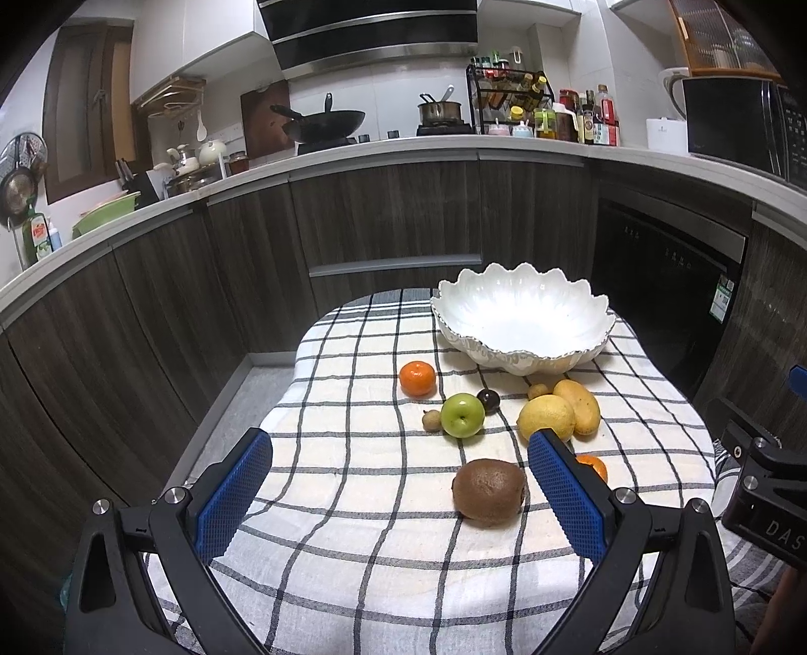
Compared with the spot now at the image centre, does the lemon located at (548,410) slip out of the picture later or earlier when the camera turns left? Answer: Earlier.
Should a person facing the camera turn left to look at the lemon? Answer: Yes.
